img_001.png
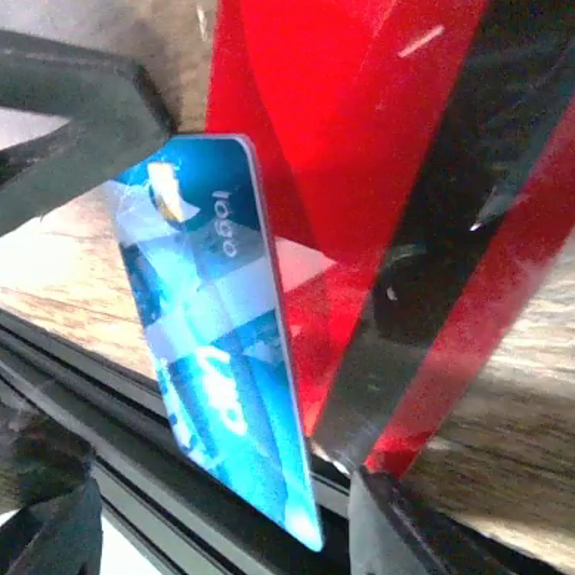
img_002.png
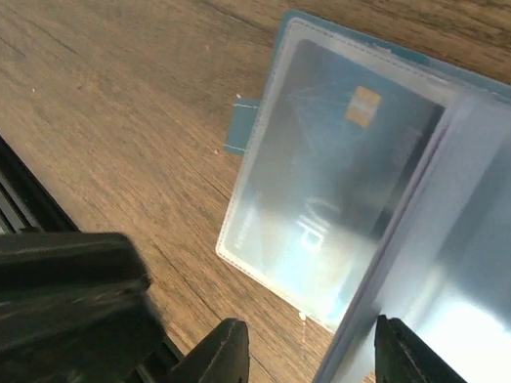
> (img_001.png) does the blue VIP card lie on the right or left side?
Left
